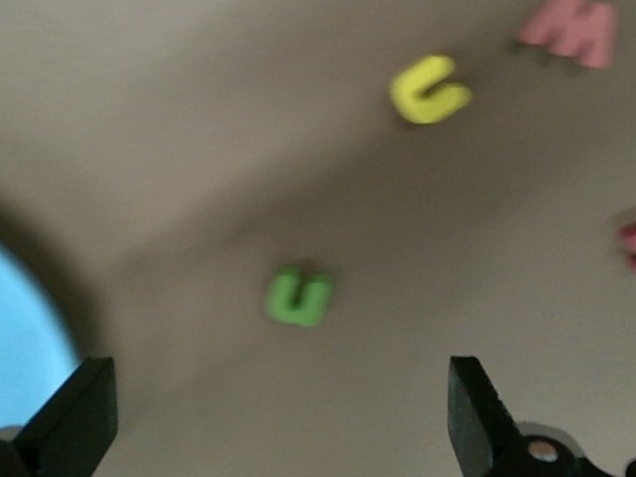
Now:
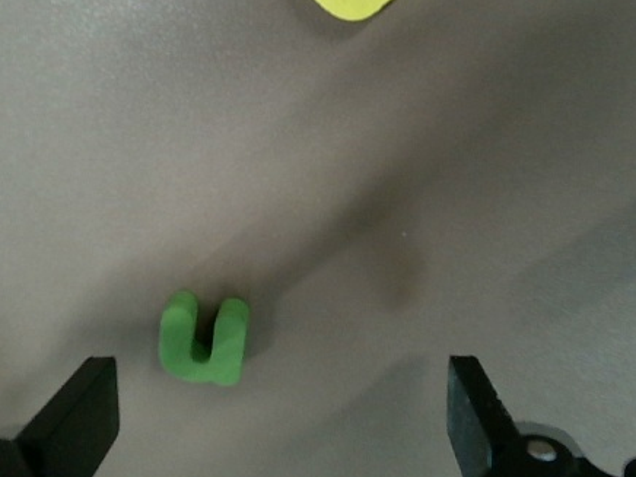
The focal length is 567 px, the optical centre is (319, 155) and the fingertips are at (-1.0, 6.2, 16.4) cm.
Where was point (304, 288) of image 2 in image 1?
[365, 270]
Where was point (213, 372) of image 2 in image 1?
[299, 317]
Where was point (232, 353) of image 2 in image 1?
[315, 307]
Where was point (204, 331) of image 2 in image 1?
[297, 289]
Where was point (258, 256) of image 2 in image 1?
[341, 248]
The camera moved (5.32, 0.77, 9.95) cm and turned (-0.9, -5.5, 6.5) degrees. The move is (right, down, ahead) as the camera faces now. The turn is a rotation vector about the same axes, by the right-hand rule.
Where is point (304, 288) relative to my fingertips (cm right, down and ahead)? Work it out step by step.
In image 1: (365, 270)
Lens distortion: small
Corrected for the turn = (365, 270) rotated by (0.9, 5.5, -6.5) degrees = (432, 253)
Disparity in x = 432 − 304 = 128 px
Pixels from centre = 432 − 319 = 113 px
Depth = (focal length × move right − pixels from centre × move ahead) / disparity = (567 × 5.32 − 113 × 9.95) / 128 = (3016.44 − 1124.35) / 128 = 1892.09 / 128 = 14.8 cm
Right of the camera = (x − centre x) × depth / focal length = (304 − 319) × 14.8 / 567 = -0.4 cm
Down from the camera = (y − centre y) × depth / focal length = (288 − 155) × 14.8 / 567 = 3.5 cm
From the fingertips = (right, down, depth) − fingertips = (-0.4, 3.5, 14.8) − (-1.0, 6.2, 16.4) = (0.6, -2.7, -1.6) cm
Would the fingertips close on that exact spot? no
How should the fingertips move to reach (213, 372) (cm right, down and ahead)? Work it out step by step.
In image 1: (299, 317)
Lens distortion: small
Corrected for the turn = (299, 317) rotated by (0.9, 5.5, -6.5) degrees = (371, 306)
Disparity in x = 371 − 213 = 158 px
Pixels from centre = 371 − 319 = 52 px
Depth = (focal length × move right − pixels from centre × move ahead) / disparity = (567 × 5.32 − 52 × 9.95) / 158 = (3016.44 − 517.4) / 158 = 2499.04 / 158 = 15.8 cm
Right of the camera = (x − centre x) × depth / focal length = (213 − 319) × 15.8 / 567 = -3.0 cm
Down from the camera = (y − centre y) × depth / focal length = (372 − 155) × 15.8 / 567 = 6.0 cm
From the fingertips = (right, down, depth) − fingertips = (-3.0, 6.0, 15.8) − (-1.0, 6.2, 16.4) = (-2.0, -0.2, -0.6) cm
Would the fingertips close on that exact spot? yes
